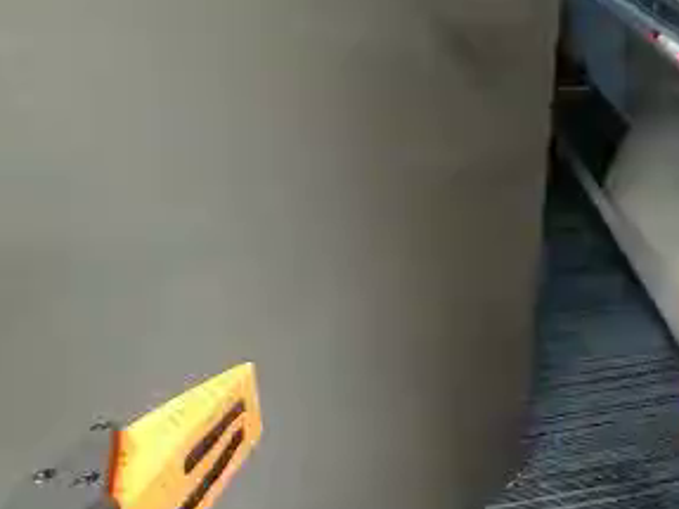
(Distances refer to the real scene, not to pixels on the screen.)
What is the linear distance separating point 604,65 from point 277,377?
6.207 ft

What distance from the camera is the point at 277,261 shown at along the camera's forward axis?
48.8 cm

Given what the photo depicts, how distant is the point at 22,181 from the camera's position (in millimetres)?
367

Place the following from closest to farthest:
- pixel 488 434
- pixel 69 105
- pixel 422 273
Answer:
1. pixel 69 105
2. pixel 422 273
3. pixel 488 434

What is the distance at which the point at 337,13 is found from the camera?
1.325 feet

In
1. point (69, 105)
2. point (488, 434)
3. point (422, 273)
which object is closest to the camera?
point (69, 105)

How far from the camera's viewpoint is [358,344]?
59.2 centimetres

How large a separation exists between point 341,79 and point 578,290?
3.765 feet

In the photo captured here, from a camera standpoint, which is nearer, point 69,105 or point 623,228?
point 69,105

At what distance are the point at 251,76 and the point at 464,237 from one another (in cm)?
29.4

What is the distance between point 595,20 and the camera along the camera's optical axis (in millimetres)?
1935

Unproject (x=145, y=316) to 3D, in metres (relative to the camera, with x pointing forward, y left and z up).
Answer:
(0.451, 0.135, -0.044)

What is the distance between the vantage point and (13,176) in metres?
0.364

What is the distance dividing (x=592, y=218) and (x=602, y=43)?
77.2 cm

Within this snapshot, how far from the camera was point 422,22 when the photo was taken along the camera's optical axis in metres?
0.439

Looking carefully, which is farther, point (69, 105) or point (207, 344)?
point (207, 344)

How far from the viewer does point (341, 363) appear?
0.595m

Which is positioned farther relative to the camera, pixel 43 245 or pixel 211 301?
pixel 211 301

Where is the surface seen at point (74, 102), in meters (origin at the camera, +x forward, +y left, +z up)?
(0.358, 0.144, 0.086)

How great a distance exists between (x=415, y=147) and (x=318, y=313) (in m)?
0.177

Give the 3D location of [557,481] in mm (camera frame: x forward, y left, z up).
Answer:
(1012, -408, -433)

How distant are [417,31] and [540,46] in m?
0.149

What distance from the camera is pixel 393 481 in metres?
0.776
